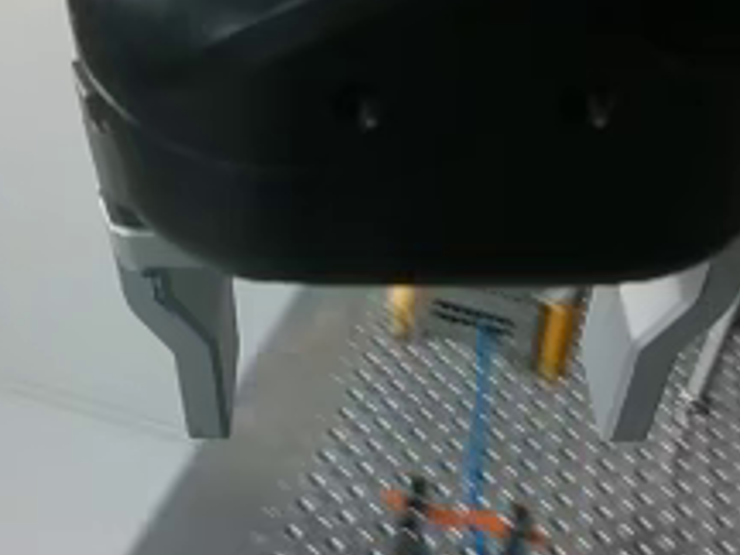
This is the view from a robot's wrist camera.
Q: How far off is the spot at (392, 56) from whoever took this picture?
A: 7.8cm
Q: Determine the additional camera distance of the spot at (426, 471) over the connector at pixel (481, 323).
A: 17.3cm
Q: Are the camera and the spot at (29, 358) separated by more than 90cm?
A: yes
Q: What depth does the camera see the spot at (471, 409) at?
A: 58.6cm
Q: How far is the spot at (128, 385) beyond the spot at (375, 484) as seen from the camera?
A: 106.2cm
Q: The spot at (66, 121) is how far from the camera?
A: 138.9cm
